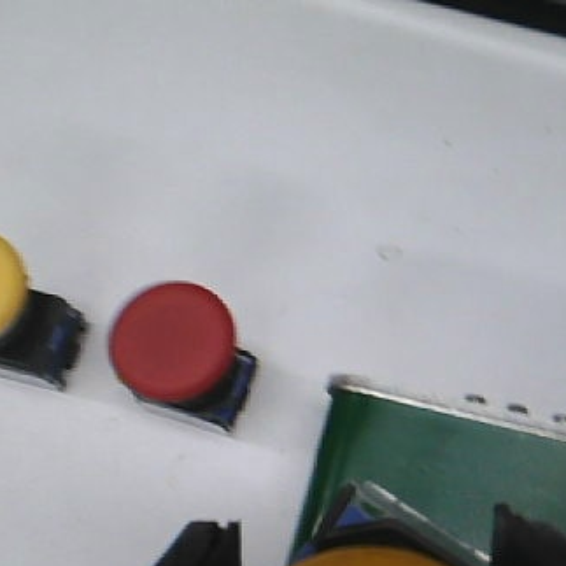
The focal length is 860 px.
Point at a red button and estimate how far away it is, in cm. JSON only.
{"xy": [172, 346], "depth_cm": 25.7}
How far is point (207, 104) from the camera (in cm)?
36.0
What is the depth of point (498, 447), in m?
0.26
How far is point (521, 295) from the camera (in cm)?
34.5
